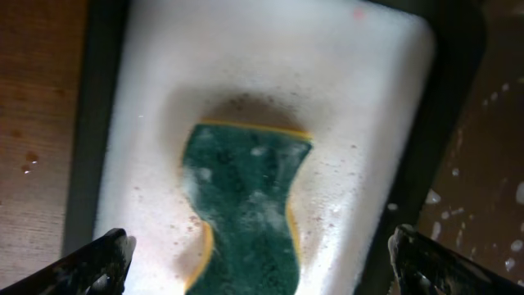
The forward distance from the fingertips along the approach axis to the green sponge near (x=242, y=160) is 5.9 centimeters.
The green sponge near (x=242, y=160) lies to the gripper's left.
